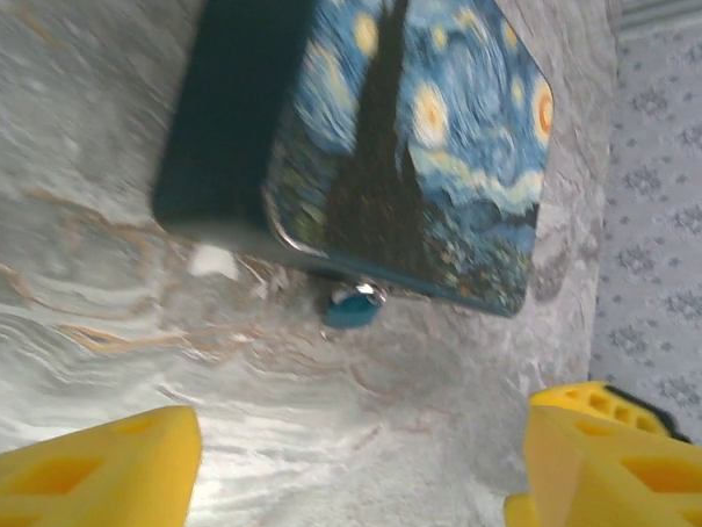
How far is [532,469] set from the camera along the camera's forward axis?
3.54 inches

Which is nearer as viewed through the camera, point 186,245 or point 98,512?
point 98,512

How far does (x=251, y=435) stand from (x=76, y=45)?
166 millimetres

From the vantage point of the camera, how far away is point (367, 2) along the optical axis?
134 mm

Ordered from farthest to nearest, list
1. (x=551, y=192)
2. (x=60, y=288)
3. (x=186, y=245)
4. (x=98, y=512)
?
(x=551, y=192), (x=186, y=245), (x=60, y=288), (x=98, y=512)

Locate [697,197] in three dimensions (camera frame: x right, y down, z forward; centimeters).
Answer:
(47.1, -8.9, 60.6)

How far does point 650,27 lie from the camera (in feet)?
2.148

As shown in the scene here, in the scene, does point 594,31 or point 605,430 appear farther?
point 594,31

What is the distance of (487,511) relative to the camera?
15.86 inches

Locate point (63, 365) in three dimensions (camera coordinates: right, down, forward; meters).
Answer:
(-0.094, 0.033, 0.149)

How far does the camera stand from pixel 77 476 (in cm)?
7.1

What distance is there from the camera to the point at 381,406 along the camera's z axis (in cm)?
27.7

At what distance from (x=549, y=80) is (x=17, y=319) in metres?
0.469

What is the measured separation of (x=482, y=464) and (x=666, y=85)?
60.4 cm

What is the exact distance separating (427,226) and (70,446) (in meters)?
0.126

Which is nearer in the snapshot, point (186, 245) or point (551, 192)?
point (186, 245)

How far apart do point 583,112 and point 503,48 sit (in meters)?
0.395

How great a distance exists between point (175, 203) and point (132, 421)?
3.37 inches

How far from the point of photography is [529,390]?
459 mm

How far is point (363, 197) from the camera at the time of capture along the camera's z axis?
0.139 meters

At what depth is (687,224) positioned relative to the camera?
2.005 feet

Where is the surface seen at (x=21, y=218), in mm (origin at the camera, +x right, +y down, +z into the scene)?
(-100, -14, 138)

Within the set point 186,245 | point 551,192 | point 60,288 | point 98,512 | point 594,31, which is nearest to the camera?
point 98,512
